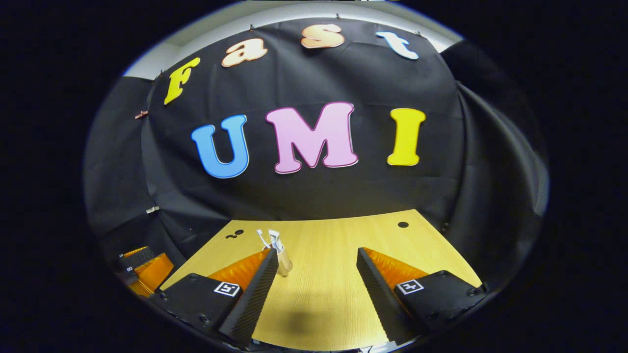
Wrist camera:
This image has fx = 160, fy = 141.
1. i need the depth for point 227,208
about 81 centimetres
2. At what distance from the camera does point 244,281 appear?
about 8 centimetres
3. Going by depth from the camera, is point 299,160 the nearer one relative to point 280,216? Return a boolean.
true
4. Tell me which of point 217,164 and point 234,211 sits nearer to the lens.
point 217,164
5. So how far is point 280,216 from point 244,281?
about 77 centimetres
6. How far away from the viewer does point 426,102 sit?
about 50 centimetres
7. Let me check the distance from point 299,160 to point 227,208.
about 55 centimetres
